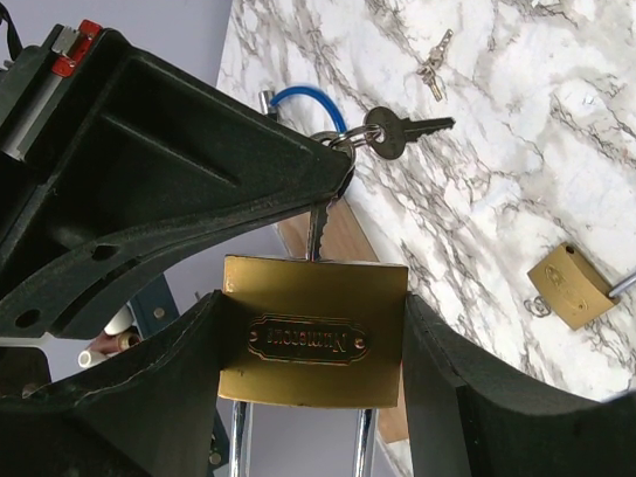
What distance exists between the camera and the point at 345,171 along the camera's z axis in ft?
0.480

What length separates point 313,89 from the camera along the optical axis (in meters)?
0.681

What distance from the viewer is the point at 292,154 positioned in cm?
14.8

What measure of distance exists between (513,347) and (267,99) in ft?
1.818

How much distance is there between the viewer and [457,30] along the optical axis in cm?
44.4

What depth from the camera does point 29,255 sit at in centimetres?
14.5

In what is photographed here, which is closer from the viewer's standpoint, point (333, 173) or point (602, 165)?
point (333, 173)

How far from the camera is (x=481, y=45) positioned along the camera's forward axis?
42.5cm

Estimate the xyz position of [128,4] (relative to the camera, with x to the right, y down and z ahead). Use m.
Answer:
(-0.324, -0.400, 0.798)

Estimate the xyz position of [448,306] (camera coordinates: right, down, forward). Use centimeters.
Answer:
(16.1, 8.4, 55.6)

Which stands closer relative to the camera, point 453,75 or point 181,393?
point 181,393

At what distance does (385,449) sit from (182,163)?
763 millimetres

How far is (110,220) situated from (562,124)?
366mm

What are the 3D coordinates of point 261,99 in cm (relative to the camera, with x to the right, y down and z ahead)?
(-9.6, -23.7, 79.4)

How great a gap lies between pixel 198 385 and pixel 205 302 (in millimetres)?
32

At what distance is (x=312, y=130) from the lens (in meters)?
0.719

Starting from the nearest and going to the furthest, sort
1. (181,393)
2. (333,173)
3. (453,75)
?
(181,393) < (333,173) < (453,75)

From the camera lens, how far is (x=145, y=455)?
0.257 feet

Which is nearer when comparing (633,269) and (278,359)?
(278,359)

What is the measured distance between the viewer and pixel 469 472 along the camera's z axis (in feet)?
0.221

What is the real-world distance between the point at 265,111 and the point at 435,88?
37.5 centimetres

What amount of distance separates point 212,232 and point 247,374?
0.048 metres

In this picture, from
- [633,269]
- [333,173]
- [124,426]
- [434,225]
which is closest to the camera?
[124,426]
